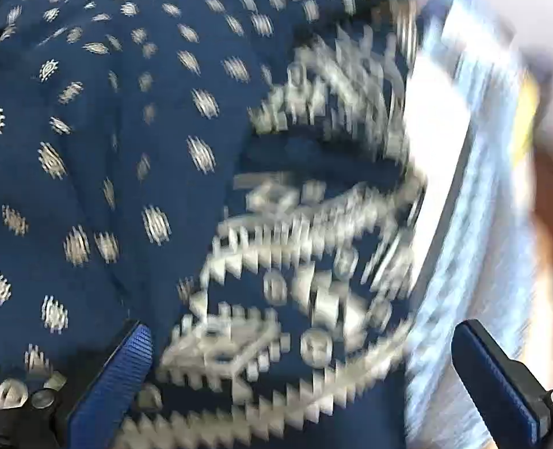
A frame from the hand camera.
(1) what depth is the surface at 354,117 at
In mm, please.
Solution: 197
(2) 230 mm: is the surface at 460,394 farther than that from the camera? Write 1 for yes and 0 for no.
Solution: 0
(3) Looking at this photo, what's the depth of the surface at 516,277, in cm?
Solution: 18.3
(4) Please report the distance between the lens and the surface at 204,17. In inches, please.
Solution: 7.0
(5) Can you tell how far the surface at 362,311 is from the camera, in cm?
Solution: 15.3
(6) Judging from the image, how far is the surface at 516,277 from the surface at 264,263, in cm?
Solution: 15.9
